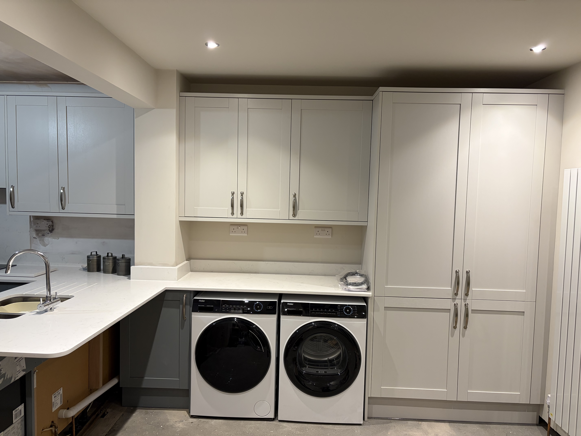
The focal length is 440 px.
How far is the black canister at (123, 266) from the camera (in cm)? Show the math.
Edges: (123, 254), (123, 275)
Actual span: about 17.4 cm
Span in pixels = 275 - 254 = 21 px
Distance = focal length * actual span / span in pixels = 440 * 17.4 / 21 = 364.6 cm
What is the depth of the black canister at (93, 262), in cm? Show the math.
Edges: (93, 251), (93, 272)
Actual span: about 17.4 cm
Span in pixels = 272 - 251 = 21 px
Distance = focal length * actual span / span in pixels = 440 * 17.4 / 21 = 364.6 cm
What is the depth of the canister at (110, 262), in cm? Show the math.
Edges: (109, 252), (109, 273)
Actual span: about 17.2 cm
Span in pixels = 273 - 252 = 21 px
Distance = focal length * actual span / span in pixels = 440 * 17.2 / 21 = 360.4 cm
